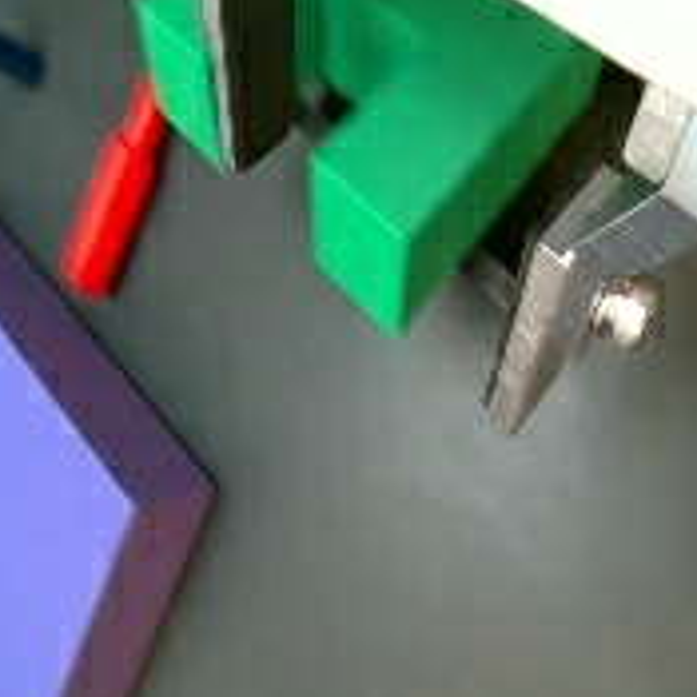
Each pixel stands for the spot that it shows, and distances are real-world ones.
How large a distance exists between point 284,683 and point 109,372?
13.2cm

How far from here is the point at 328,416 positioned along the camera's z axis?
0.254m

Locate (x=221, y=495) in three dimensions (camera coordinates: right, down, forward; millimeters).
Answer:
(-57, 49, 274)

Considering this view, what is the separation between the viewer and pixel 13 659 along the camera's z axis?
0.250 m

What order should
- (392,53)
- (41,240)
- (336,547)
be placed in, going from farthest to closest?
1. (41,240)
2. (336,547)
3. (392,53)

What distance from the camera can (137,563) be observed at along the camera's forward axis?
24.3 cm

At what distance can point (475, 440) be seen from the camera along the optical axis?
0.749 feet

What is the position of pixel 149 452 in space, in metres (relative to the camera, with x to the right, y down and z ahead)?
(-0.084, 0.033, 0.259)

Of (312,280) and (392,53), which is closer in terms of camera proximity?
(392,53)

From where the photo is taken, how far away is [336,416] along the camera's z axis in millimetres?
252

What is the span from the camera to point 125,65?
12.06 inches

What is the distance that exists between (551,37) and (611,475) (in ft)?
0.351

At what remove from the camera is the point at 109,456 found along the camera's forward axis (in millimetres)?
239

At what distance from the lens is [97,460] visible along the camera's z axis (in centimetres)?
23.3

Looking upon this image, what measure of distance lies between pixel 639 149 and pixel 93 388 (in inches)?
9.24

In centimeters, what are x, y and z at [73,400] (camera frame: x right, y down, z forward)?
(-11.3, 1.6, 25.3)

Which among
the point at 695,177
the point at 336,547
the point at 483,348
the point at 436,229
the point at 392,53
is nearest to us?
the point at 695,177

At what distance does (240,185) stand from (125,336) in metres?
0.083

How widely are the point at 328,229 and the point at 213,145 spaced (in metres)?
0.049

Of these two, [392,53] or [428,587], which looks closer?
[392,53]

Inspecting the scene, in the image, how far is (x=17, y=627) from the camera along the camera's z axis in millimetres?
250

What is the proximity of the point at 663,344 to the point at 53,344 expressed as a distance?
246 millimetres

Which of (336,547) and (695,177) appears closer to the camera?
(695,177)
